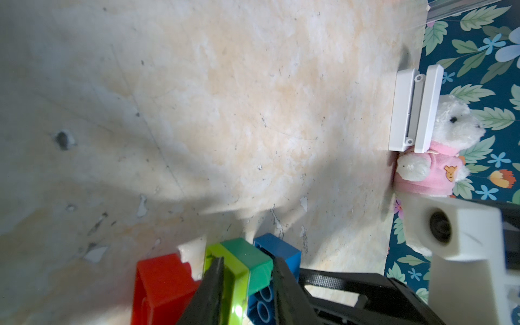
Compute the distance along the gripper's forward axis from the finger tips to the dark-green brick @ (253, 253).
about 0.015m
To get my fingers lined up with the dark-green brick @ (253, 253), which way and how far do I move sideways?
0.002m to the right
